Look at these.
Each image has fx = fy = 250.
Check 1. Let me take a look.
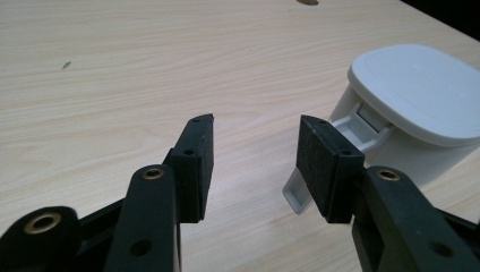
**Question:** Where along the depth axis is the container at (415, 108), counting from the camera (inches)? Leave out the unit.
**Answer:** 4.7

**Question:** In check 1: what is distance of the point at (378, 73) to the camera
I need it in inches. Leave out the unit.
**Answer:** 5.3

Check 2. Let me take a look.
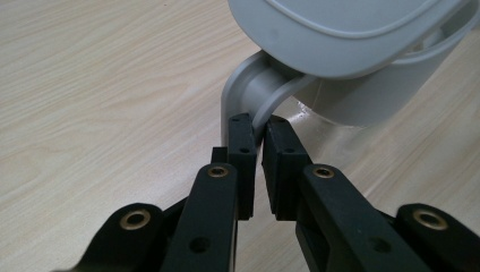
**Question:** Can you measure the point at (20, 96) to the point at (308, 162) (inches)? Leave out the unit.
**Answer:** 9.8

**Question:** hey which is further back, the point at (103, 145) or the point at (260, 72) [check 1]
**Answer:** point at (260, 72)

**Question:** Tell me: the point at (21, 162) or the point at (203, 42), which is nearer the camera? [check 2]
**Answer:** point at (21, 162)

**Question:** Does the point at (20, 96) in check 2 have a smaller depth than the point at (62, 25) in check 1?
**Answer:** Yes.

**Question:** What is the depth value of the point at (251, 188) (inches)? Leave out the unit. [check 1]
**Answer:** 8.3

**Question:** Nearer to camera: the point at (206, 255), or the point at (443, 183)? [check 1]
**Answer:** point at (206, 255)

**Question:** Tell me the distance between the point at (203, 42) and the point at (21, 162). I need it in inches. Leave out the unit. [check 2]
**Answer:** 7.1

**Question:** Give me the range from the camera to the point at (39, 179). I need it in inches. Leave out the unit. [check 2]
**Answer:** 6.6

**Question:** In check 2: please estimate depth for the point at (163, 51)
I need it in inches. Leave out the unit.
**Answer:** 9.4

